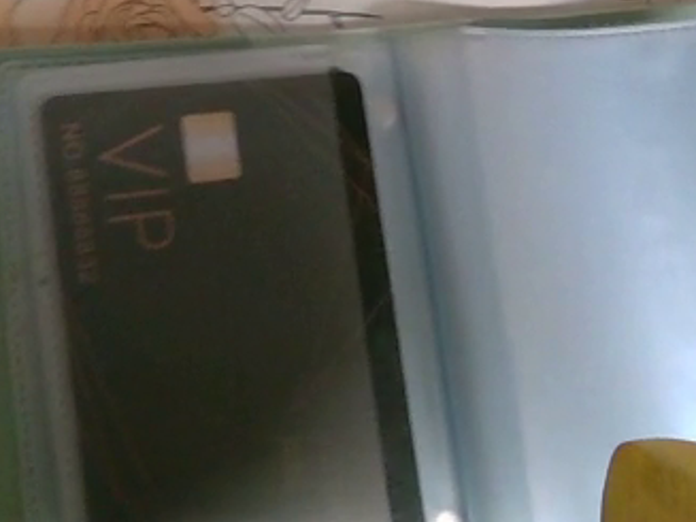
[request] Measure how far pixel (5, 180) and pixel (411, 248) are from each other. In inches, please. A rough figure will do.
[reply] Looks like 3 in.
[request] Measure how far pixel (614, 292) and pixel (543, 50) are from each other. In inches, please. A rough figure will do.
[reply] Looks like 2 in.
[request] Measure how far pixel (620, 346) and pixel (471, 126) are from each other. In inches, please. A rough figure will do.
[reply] Looks like 2 in.
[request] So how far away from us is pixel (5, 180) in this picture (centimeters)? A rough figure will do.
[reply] About 12 cm from the camera.
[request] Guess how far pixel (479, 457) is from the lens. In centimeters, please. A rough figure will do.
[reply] I'd say 15 cm.
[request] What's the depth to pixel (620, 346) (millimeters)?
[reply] I'd say 157 mm.
